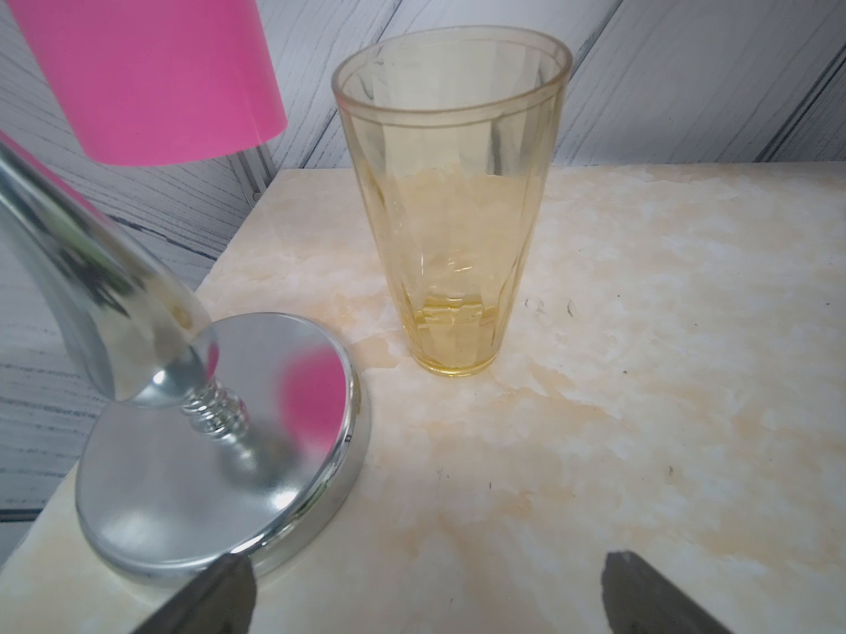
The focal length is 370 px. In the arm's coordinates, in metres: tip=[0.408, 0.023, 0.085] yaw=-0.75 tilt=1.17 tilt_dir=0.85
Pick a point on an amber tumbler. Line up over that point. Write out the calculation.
Amber tumbler: pixel (456, 155)
Going straight down, the gripper lands at: (424, 601)
Offset right in the image ≈ 0.018 m
Offset up in the image ≈ 0.096 m
Image right, in the arm's axes = (cos(yaw), sin(yaw)) = (cos(-0.75), sin(-0.75)) = (0.732, -0.682)
Image up, in the arm's axes = (-sin(yaw), cos(yaw)) = (0.682, 0.732)
Move = offset right × image right + offset up × image up = 0.018 × (0.732, -0.682) + 0.096 × (0.682, 0.732) = (0.079, 0.058) m
Goal = tip + move = (0.408, 0.023) + (0.079, 0.058) = (0.487, 0.081) m
Length of the move = √(0.079² + 0.058²) = 0.098 m
Lined up before the move (within 0.02 m)? 0.098 ≥ 0.02, so no
